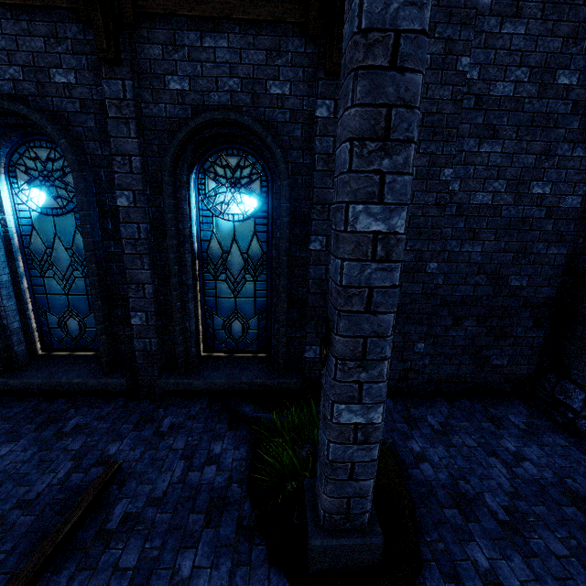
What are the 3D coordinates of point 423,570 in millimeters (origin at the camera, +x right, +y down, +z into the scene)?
(1299, 2768, 2918)

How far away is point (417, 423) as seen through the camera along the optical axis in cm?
500

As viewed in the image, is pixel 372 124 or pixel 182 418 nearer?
pixel 372 124

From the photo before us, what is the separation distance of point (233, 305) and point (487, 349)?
4.85 m

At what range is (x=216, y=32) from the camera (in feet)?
13.2

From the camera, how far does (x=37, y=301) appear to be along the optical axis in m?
5.29

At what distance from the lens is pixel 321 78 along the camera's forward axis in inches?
164

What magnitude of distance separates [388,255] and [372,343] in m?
0.70

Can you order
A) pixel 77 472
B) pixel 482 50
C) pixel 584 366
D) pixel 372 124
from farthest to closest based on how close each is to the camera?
pixel 584 366 > pixel 482 50 > pixel 77 472 > pixel 372 124

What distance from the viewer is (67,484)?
370 centimetres

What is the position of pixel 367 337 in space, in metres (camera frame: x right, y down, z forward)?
(0.58, 0.35, 2.28)

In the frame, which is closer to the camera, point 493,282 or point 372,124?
point 372,124

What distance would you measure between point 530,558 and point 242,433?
369 centimetres

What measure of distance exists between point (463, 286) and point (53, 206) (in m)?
7.13

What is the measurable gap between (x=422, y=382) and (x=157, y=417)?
4831 mm

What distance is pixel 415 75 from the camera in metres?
1.83

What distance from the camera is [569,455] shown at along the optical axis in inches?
174

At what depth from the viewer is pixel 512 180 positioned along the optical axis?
4.72m

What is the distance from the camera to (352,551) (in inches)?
107

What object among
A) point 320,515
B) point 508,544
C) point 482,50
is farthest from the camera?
point 482,50

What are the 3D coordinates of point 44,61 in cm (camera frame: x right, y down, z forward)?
(-342, -318, 403)

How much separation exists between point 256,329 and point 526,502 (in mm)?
4531

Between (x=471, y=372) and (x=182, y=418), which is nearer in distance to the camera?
(x=182, y=418)
